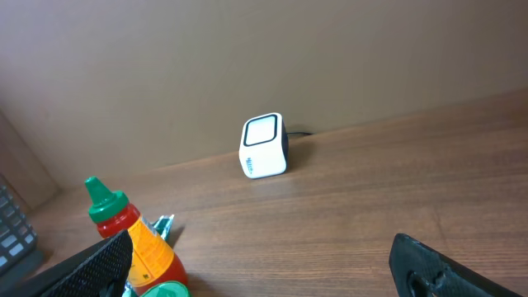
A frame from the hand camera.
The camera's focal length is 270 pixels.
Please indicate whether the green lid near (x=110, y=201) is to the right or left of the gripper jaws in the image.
left
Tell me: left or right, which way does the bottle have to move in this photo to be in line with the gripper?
right
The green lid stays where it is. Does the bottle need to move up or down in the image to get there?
up
